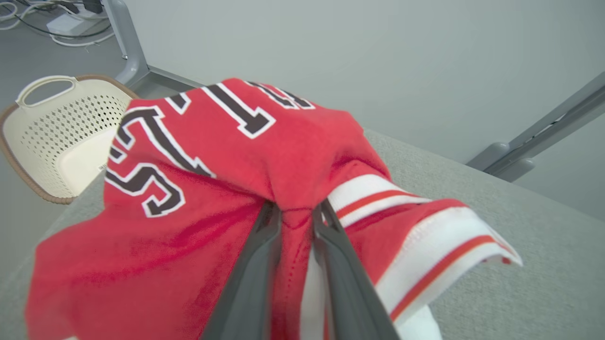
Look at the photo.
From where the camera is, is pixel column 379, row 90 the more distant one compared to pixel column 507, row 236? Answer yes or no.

yes

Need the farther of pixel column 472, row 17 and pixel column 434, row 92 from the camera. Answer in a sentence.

Pixel column 434, row 92 is further away.

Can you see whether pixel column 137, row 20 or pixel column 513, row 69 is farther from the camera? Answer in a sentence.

That's pixel column 137, row 20.

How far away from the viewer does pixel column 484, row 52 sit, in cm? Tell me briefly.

39.3 cm or so.

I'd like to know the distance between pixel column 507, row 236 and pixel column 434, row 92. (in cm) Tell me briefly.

approx 36.0 cm

